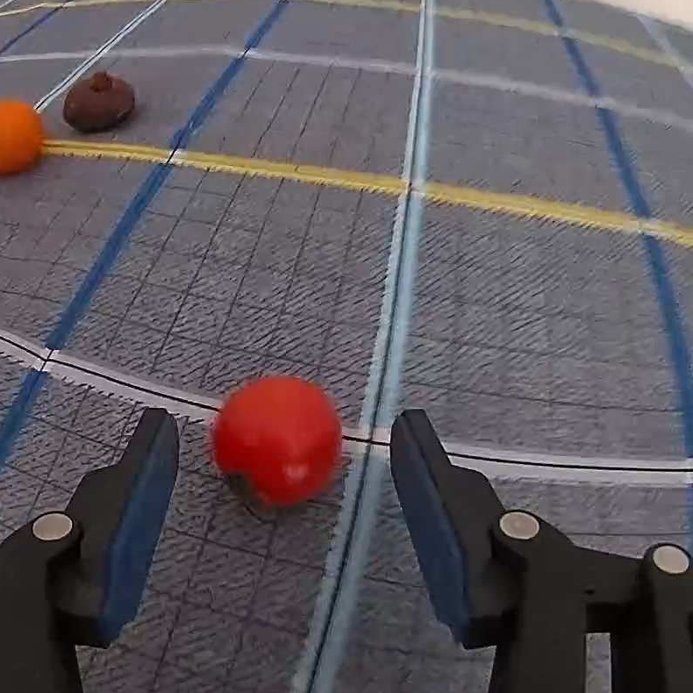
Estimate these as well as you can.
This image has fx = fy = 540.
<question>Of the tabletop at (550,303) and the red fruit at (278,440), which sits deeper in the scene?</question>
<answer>tabletop</answer>
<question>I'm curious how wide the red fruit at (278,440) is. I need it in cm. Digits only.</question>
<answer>3.0</answer>
